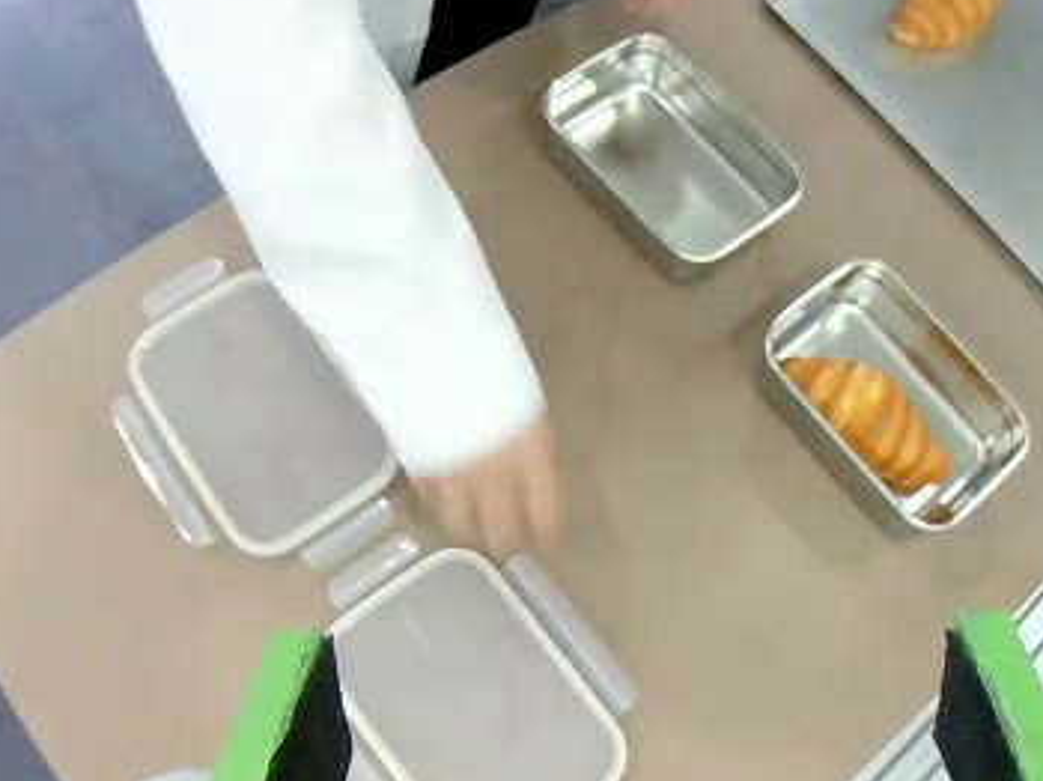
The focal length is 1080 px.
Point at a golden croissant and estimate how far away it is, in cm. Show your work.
Pixel: (871, 409)
Edge pixels: (825, 358), (933, 481)
Size in pixels = √((933 - 825)² + (481 - 358)²) = 164 px
Actual size ≈ 11.7 cm
Distance from the camera = focal length · actual size / size in pixels = 1080 · 11.7 / 164 = 77.0 cm
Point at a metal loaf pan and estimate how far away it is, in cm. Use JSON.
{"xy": [865, 317], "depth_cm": 79.8}
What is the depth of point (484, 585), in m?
0.68
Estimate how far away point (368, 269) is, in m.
0.55
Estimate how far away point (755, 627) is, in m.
0.70
